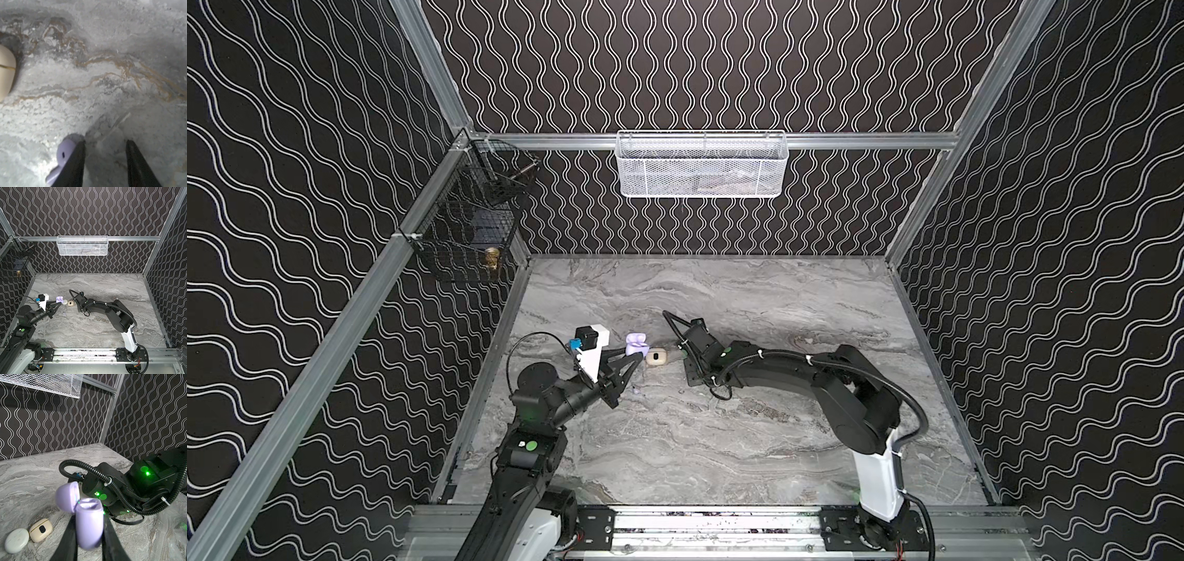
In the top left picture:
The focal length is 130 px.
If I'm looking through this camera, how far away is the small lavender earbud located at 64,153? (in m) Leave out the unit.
0.093
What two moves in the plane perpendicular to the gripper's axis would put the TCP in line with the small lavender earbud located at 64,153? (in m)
left: 0.029, down: 0.002
